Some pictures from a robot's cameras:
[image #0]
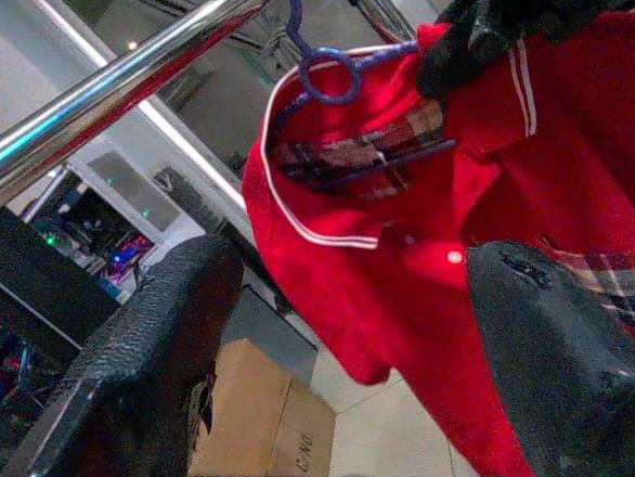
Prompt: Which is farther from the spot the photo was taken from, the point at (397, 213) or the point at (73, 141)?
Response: point at (397, 213)

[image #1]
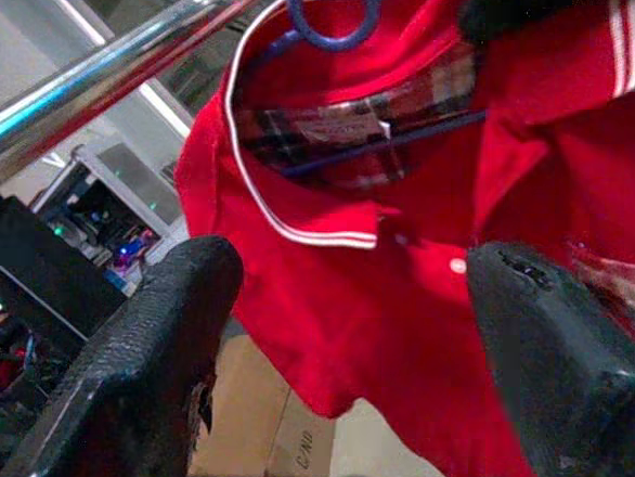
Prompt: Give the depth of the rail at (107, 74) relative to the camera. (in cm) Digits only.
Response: 19.2

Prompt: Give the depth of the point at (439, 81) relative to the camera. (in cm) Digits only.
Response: 19.9

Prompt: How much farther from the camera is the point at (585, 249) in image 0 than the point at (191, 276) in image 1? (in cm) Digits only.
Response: 21.4

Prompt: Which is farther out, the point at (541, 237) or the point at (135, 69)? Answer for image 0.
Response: point at (541, 237)

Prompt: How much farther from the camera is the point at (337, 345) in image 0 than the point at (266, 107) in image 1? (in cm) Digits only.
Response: 22.9

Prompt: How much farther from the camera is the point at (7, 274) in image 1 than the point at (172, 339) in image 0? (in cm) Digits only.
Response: 82.8

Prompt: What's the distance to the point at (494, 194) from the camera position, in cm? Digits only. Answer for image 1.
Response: 21.4

